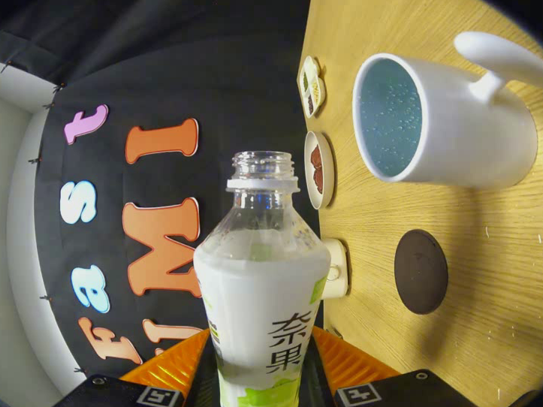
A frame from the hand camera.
Can you see whether point (248, 399) or the cup at (434, 122) is farther from the camera? Format: JSON

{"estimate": "point (248, 399)"}

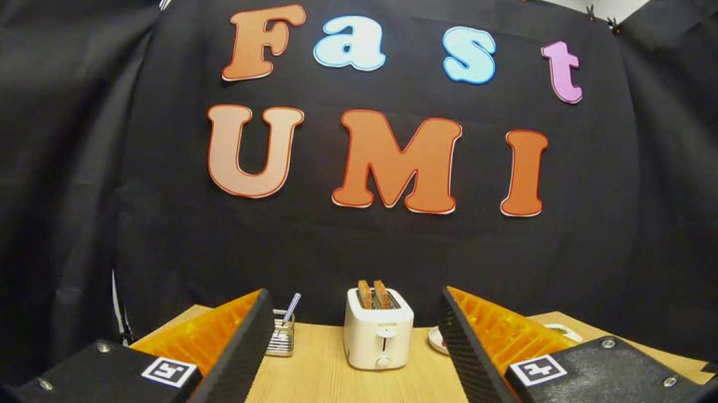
Can you see whether the wood table at (311, 394) or point (255, 147) is farther from the camera? Format: JSON

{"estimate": "point (255, 147)"}

